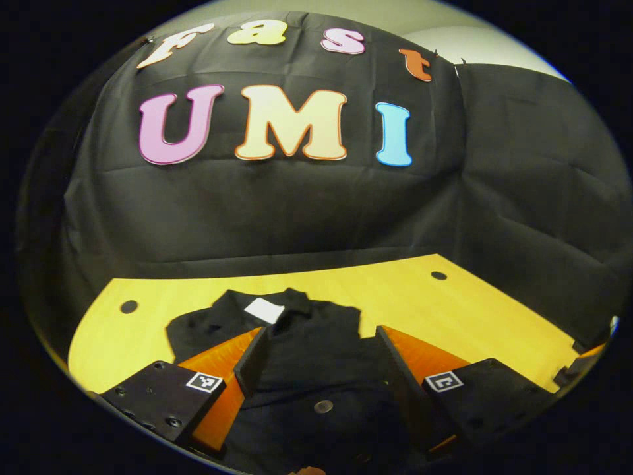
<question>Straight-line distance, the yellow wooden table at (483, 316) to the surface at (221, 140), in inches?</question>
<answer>Around 33.5 in, point to point.</answer>
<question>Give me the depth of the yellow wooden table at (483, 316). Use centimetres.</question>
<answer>32.6 cm from the camera.</answer>
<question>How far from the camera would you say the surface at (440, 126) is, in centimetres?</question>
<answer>58.5 cm.</answer>
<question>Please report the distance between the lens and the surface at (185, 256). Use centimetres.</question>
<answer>The surface at (185, 256) sits about 57.5 cm away.</answer>
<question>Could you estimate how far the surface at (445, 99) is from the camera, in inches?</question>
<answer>I'd estimate 21.2 in.</answer>
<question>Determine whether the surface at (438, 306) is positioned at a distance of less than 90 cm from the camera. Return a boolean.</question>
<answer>true</answer>
